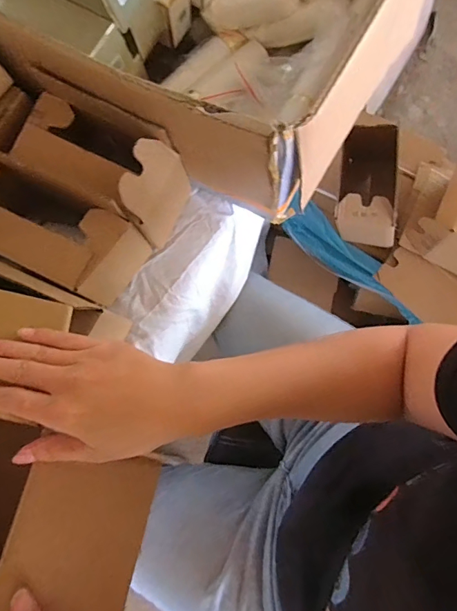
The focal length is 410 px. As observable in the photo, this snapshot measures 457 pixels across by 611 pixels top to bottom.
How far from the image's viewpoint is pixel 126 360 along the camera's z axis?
12.59 inches

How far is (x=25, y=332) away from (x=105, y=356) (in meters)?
0.069

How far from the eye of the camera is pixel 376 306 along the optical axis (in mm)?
1001

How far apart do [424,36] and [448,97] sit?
0.746 feet

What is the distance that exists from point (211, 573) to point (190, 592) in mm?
38

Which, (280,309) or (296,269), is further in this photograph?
(296,269)

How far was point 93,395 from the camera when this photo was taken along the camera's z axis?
30.1 centimetres

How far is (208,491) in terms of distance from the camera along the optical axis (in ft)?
1.947

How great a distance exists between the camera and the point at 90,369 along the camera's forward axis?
1.028ft

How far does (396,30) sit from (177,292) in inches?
16.95

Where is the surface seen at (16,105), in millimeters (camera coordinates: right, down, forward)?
(-252, -239, 472)

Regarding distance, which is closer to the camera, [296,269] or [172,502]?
[172,502]

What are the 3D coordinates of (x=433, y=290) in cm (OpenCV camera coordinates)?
(36.7, -3.0, 72.1)

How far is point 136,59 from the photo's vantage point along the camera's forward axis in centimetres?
45.8

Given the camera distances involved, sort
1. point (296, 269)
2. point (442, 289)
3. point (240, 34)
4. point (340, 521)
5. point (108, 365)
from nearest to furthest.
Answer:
point (108, 365), point (340, 521), point (240, 34), point (442, 289), point (296, 269)

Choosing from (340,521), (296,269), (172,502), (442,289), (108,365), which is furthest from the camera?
(296,269)

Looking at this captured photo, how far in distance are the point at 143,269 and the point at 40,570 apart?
333 millimetres

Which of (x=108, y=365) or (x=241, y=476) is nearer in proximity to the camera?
(x=108, y=365)

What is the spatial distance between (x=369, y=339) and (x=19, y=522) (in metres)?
0.298

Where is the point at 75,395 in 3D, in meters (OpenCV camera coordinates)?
(-0.107, 0.060, 0.299)

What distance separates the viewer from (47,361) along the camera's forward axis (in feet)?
1.051

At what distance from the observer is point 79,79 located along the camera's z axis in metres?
0.393

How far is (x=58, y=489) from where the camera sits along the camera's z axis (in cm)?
32.8
